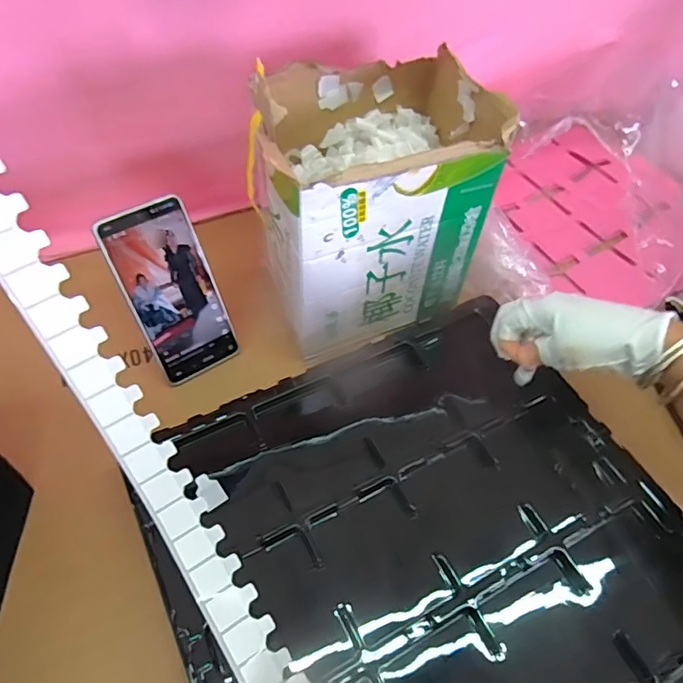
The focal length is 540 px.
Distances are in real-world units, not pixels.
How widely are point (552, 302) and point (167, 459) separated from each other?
0.31 m

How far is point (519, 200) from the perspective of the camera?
0.69m

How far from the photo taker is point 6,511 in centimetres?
41.4

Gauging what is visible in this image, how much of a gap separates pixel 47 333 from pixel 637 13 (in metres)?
0.78

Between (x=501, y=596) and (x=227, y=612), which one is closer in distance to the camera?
(x=227, y=612)

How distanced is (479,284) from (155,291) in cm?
32.5

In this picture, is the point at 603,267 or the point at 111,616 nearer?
the point at 111,616

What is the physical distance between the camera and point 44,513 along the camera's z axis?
0.45 metres

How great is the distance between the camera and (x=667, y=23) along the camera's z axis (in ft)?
2.26

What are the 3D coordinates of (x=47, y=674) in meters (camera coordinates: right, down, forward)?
(-0.212, 0.240, 0.386)

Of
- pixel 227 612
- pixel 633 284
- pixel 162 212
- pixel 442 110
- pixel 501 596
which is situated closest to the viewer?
pixel 227 612

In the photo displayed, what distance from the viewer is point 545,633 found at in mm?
385

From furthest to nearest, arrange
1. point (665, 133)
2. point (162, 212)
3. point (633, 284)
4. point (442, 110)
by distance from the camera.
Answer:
point (665, 133)
point (633, 284)
point (442, 110)
point (162, 212)

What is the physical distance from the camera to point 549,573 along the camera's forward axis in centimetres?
39.9

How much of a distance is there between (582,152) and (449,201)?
392 mm

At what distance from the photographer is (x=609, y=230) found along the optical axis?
0.66 metres

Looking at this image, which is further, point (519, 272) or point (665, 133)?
point (665, 133)

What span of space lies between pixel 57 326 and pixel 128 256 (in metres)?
0.17

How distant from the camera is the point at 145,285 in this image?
1.542 feet

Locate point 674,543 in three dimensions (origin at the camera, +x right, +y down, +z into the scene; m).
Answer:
(0.252, 0.153, 0.405)

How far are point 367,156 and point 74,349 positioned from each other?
296mm

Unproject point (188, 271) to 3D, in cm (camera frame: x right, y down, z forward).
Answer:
(-13.9, -6.4, 48.8)

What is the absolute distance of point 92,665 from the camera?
39.8 centimetres
